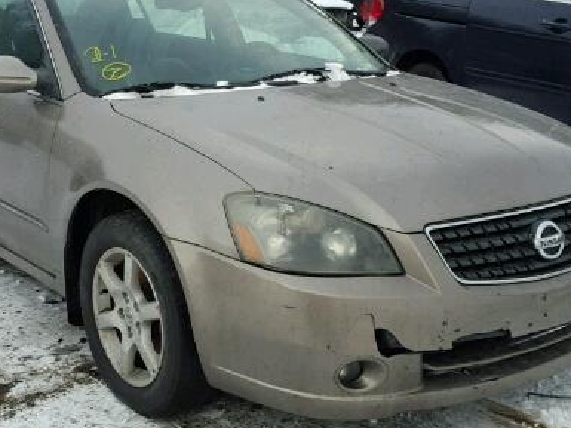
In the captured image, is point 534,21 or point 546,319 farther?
point 534,21

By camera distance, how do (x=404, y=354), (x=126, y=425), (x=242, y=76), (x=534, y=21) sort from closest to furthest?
(x=404, y=354) < (x=126, y=425) < (x=242, y=76) < (x=534, y=21)

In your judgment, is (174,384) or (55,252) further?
(55,252)

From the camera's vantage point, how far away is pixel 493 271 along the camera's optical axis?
99.5 inches

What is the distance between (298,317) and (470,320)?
48cm

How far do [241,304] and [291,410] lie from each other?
0.35 metres

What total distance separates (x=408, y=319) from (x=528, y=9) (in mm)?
3832

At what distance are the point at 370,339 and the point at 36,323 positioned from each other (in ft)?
5.92

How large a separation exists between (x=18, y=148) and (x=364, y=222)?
1592 millimetres

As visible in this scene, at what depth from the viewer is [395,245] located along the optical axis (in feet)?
8.03

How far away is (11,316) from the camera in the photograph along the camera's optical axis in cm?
372

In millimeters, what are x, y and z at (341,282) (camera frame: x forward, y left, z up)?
(2415, -156, -189)

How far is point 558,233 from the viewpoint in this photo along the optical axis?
2.68 meters

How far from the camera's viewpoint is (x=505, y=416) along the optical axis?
9.78 ft

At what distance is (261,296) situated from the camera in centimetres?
243

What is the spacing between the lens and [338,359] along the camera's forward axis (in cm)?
242

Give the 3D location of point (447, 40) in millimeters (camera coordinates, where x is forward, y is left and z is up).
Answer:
(6137, -1152, 1239)

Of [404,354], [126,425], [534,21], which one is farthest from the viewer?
[534,21]

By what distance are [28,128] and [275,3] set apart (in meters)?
1.40

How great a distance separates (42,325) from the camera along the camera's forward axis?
143 inches

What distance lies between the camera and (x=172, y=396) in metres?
2.74

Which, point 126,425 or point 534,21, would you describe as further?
point 534,21

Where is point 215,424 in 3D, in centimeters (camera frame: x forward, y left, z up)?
(290, 23, -70)
